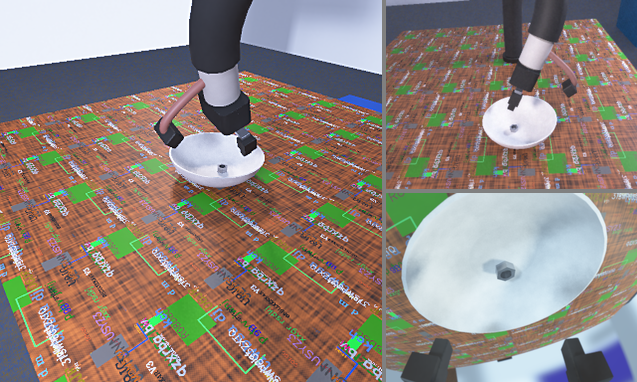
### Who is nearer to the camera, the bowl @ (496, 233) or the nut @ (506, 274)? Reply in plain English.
The nearer one is the bowl.

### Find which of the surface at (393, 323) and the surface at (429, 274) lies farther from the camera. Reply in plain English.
I think the surface at (393, 323).

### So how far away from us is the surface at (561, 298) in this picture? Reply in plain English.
Somewhere near 18.2 centimetres.

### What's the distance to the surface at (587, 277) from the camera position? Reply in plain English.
Roughly 14.9 centimetres.

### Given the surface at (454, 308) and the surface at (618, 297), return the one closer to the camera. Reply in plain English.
The surface at (454, 308) is nearer.

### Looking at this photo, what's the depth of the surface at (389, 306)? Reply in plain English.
Close to 16.3 centimetres.

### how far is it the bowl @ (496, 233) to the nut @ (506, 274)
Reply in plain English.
Close to 5.3 centimetres.

